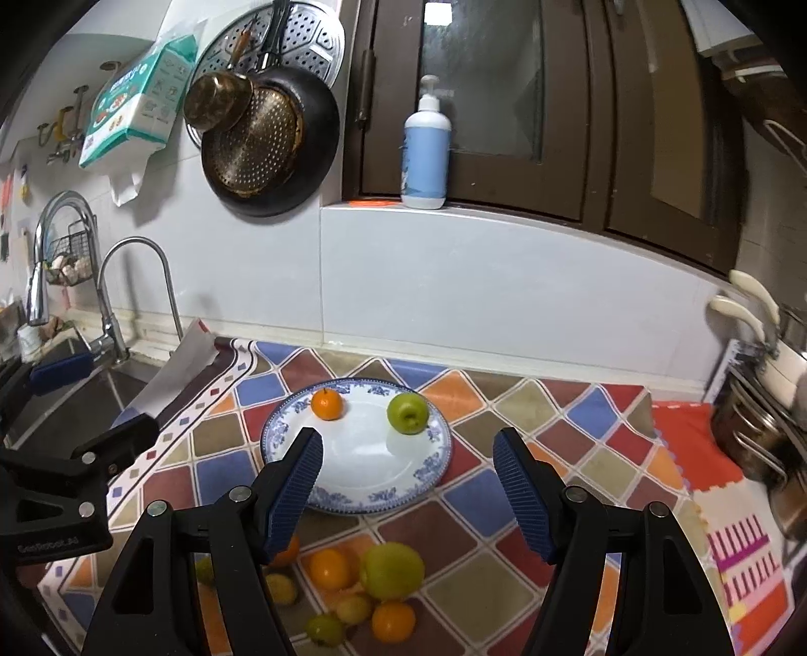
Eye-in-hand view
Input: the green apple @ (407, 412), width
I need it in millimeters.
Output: 50 mm.
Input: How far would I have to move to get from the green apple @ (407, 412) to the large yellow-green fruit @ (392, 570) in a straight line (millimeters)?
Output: 188 mm.
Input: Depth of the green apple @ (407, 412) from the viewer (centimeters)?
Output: 34.5 cm.
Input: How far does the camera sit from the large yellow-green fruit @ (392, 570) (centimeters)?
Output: 17.6 cm.
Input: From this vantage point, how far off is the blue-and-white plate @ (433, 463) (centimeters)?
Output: 31.1 cm.
